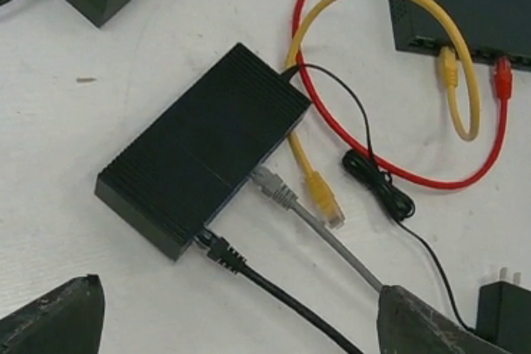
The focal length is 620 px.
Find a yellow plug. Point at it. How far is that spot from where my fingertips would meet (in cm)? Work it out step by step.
Where the fingertips would meet: at (237, 294), depth: about 14.9 cm
Yellow plug: at (318, 188), depth: about 42.1 cm
Forward = object depth - fingertip depth = 42.1 - 14.9 = 27.2 cm
Right of the fingertips: about 4.6 cm
Down from the fingertips: about -4.1 cm
Straight-line distance = sqrt(forward^2 + right^2 + down^2) = sqrt(27.2^2 + 4.6^2 + (-4.1)^2) = 27.9 cm
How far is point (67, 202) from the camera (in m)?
0.375
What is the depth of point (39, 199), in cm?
36.9
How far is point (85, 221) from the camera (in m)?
0.375
